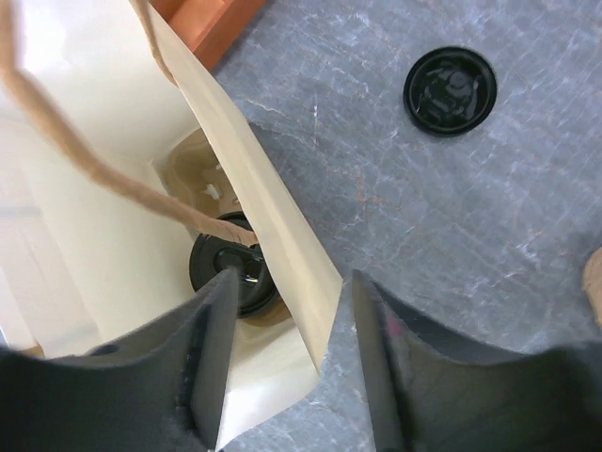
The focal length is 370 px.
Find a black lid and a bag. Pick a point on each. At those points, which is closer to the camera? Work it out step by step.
Black lid: at (450, 89), depth ≈ 38.5 cm
Bag: at (92, 264), depth ≈ 22.5 cm
Comparison: 22.5 < 38.5
Closer: bag
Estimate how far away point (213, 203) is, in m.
0.423
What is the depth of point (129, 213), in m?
0.280
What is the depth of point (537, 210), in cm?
38.5
